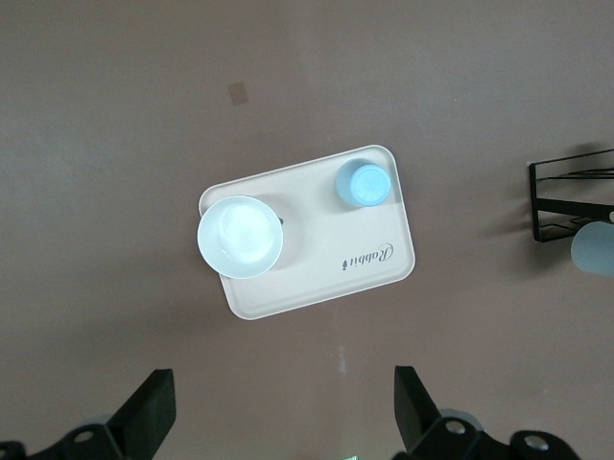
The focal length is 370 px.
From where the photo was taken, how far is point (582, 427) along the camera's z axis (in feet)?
2.25

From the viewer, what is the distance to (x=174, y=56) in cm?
52.8

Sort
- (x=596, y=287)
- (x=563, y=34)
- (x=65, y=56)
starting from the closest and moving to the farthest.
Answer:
(x=65, y=56) < (x=563, y=34) < (x=596, y=287)

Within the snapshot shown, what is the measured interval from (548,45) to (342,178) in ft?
1.25

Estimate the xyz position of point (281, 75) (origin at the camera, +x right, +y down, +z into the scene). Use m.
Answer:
(-0.042, -0.233, 0.543)

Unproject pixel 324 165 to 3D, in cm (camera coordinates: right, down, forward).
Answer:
(2.2, -10.5, 56.9)

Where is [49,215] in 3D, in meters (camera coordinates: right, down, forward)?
(-0.393, -0.029, 0.555)

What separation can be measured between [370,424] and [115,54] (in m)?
0.72

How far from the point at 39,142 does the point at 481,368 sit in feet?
2.61

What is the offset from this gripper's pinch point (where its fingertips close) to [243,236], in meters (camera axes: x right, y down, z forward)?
(-0.091, -0.059, 0.399)

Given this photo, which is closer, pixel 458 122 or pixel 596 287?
pixel 458 122

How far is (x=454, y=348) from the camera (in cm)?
63.9

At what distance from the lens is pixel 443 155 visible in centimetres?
58.0

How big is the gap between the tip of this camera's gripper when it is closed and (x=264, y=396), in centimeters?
51.7

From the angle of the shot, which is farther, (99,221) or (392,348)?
(392,348)

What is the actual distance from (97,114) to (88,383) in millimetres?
430

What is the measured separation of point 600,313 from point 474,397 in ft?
0.86

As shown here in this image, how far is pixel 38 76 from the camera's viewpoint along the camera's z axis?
0.52 metres

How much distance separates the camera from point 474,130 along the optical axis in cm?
57.6

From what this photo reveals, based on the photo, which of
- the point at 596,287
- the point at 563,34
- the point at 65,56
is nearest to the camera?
the point at 65,56

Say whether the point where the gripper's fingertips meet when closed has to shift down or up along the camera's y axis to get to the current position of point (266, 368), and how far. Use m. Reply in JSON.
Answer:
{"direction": "down", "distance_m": 0.163}

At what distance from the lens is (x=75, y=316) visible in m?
0.58

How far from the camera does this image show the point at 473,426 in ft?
0.35

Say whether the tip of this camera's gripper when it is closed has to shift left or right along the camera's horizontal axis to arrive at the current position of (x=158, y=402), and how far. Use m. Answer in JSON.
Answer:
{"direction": "left", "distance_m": 0.045}

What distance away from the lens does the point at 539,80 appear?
1.868ft

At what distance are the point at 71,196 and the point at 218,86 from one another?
275 millimetres

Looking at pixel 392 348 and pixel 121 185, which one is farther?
pixel 392 348
